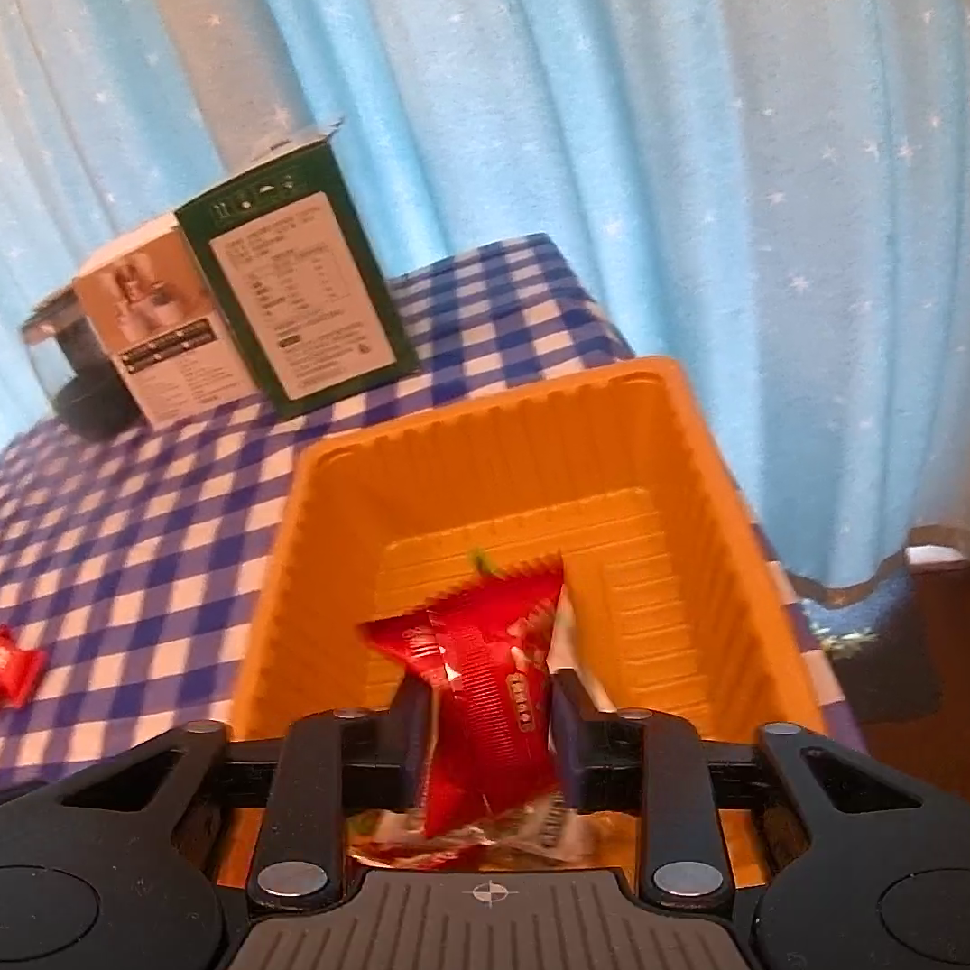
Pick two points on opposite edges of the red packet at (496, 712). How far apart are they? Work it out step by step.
True size ≈ 4.7 cm
Edge pixels: (458, 586), (525, 805)
Size in pixels = sqrt((525 - 458)^2 + (805 - 586)^2) = 229 px
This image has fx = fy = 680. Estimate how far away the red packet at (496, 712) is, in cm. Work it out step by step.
Distance = focal length * true size / size in pixels = 680 * 4.7 / 229 = 14.0 cm
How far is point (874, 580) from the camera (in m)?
1.055
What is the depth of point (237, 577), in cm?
41.9
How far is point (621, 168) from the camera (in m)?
0.702
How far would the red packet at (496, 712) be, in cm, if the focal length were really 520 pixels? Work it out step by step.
Distance = focal length * true size / size in pixels = 520 * 4.7 / 229 = 10.7 cm
